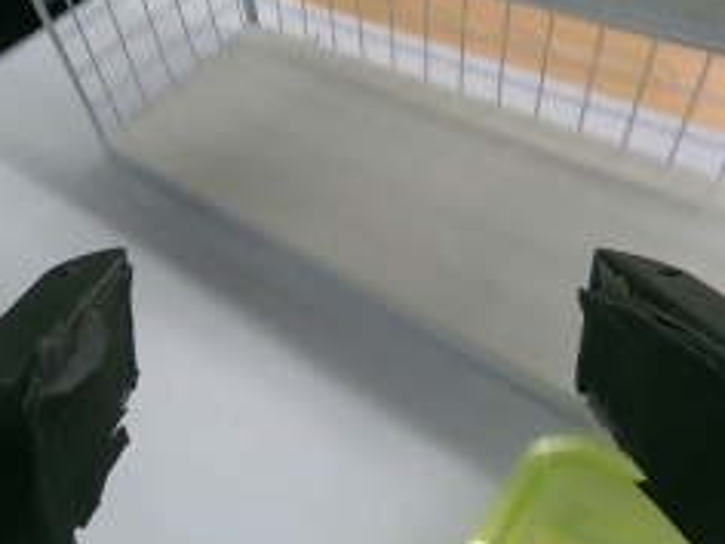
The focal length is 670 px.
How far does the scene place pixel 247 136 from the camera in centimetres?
41.4

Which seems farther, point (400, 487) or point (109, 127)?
point (109, 127)

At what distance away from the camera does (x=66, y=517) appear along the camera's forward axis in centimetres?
7.3

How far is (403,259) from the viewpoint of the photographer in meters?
0.344

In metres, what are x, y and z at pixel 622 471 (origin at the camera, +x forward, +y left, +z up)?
(0.238, -0.088, -0.068)

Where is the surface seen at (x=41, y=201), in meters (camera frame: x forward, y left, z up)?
(0.418, 0.210, 0.046)

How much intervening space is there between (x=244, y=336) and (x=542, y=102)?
0.226 m

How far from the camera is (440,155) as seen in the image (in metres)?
0.387

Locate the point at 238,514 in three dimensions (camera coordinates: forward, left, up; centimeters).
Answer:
(28.7, 5.4, -10.5)

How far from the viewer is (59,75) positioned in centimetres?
50.3

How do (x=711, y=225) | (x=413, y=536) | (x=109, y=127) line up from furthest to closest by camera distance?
(x=109, y=127), (x=711, y=225), (x=413, y=536)

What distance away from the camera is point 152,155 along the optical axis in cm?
41.3

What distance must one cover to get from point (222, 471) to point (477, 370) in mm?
126

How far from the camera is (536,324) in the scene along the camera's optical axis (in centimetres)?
31.6

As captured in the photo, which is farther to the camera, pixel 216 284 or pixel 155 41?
pixel 155 41

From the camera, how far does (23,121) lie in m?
0.473

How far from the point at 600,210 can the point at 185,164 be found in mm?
238

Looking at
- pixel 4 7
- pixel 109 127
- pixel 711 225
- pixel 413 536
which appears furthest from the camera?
pixel 4 7

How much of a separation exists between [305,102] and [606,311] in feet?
1.185

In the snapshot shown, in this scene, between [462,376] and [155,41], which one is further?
[155,41]

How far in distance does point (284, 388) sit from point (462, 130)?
0.607 feet

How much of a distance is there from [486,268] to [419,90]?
14.4cm

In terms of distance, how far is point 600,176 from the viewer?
36.5cm
